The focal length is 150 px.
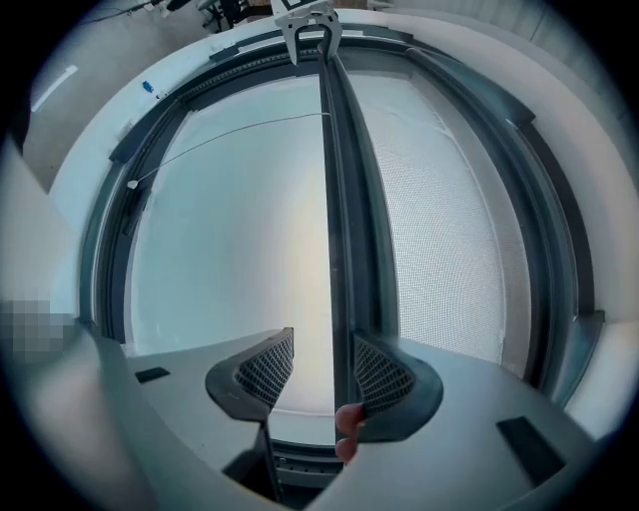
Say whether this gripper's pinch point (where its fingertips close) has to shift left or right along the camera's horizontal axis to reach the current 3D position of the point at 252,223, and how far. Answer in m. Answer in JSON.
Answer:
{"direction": "left", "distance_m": 0.093}

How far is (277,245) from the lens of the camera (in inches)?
7.54

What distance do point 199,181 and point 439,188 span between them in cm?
42.3

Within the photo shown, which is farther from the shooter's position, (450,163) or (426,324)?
(450,163)

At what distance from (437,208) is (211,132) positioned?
19.95 inches

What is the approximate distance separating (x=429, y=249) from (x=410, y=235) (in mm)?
32

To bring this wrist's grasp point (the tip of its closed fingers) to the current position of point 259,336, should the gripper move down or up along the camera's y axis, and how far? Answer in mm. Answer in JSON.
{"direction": "down", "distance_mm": 47}

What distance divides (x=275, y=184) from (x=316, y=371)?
26.4 centimetres

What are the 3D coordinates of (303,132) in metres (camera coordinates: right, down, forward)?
(-0.036, -0.228, 0.230)

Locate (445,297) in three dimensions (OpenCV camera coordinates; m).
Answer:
(0.160, 0.054, 0.161)

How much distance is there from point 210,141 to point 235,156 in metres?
0.12

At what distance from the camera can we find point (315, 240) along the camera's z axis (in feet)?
0.62

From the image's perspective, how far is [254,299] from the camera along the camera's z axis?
0.586 ft

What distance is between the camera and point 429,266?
6.71 inches

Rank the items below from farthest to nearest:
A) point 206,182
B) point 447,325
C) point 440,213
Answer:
point 206,182 → point 440,213 → point 447,325

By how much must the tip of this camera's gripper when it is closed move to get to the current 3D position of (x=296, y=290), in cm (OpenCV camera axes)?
(-2.5, -1.1, 7.3)

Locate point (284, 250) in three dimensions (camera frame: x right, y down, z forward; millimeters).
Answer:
(-49, -8, 190)

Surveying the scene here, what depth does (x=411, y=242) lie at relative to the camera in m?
0.18

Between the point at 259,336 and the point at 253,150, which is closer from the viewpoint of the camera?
the point at 259,336

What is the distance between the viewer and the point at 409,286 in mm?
168

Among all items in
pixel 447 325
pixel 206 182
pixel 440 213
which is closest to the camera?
pixel 447 325

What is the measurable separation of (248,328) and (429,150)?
1.340ft

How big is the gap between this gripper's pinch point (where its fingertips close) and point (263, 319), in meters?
0.10

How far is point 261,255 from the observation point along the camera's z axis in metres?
0.19

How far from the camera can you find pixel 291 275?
183mm

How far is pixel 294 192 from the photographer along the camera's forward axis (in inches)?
8.11

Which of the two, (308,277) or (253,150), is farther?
(253,150)
